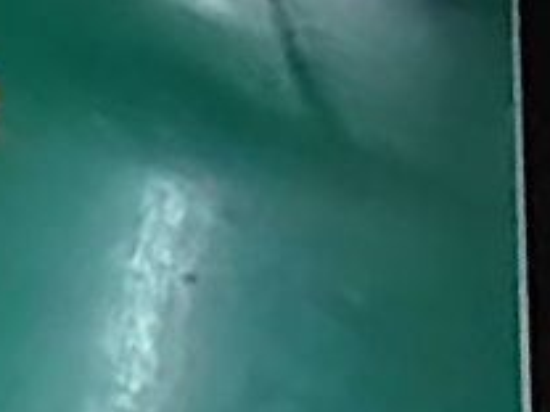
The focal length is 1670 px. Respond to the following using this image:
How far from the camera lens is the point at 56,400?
454 millimetres

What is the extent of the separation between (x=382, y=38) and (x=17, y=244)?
17.5 cm

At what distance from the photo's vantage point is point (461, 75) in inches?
22.89

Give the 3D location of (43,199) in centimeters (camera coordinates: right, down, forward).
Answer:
(-7.1, -0.2, 51.3)

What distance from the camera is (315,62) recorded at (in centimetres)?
60.1

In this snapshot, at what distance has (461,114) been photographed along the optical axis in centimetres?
56.9

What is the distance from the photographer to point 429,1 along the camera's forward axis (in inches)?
24.00

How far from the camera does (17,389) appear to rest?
458 mm

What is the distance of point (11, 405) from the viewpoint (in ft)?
1.497

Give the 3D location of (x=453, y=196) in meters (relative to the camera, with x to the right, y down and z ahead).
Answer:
(0.057, -0.003, 0.543)

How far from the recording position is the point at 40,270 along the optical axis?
0.492 m

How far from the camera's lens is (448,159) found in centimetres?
55.7

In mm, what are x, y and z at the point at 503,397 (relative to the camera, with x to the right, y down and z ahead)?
(62, 53, 467)
